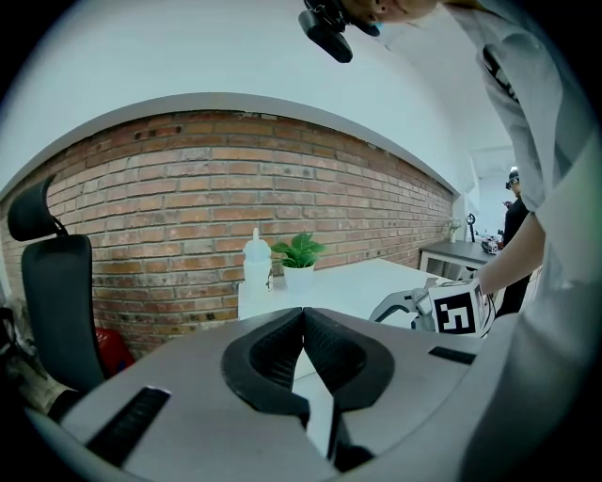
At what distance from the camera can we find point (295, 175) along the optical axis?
1.935 ft

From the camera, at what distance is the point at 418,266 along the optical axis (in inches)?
45.82

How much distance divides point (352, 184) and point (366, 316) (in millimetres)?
642

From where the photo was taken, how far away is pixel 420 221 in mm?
1097

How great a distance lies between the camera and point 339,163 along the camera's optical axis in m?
0.67

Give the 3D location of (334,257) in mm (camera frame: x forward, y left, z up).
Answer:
(721, -162, -95)

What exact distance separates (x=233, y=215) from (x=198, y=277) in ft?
0.93

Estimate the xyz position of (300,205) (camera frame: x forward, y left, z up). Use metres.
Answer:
(0.614, 0.011, 0.147)

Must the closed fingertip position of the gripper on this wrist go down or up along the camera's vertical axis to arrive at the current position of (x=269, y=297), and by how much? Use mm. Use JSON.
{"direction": "down", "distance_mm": 127}

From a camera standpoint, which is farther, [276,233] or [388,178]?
[388,178]

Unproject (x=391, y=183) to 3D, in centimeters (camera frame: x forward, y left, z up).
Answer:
(85.8, -61.7, 39.0)

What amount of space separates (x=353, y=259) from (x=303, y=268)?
445mm

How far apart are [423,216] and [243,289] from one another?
5.157ft

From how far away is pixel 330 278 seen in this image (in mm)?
601

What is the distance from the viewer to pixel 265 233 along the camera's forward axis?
0.57 metres

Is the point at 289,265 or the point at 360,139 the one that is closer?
the point at 289,265

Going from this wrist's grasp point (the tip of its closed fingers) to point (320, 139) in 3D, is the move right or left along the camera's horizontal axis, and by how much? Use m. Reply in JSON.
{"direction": "right", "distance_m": 0.077}

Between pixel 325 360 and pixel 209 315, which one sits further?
pixel 209 315

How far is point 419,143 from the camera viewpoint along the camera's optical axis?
2.513 ft

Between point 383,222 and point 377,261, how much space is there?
25.6cm

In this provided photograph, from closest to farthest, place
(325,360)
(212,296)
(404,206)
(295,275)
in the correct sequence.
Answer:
(325,360) → (295,275) → (212,296) → (404,206)

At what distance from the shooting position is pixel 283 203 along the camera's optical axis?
584 mm

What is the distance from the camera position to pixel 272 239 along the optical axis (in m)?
0.58

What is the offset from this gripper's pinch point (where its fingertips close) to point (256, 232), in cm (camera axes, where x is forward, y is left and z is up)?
(27.0, 13.7, 7.0)

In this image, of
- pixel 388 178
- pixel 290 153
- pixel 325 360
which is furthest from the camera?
pixel 388 178

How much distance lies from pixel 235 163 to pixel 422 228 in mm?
1560

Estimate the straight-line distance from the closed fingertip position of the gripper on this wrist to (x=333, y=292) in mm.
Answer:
408
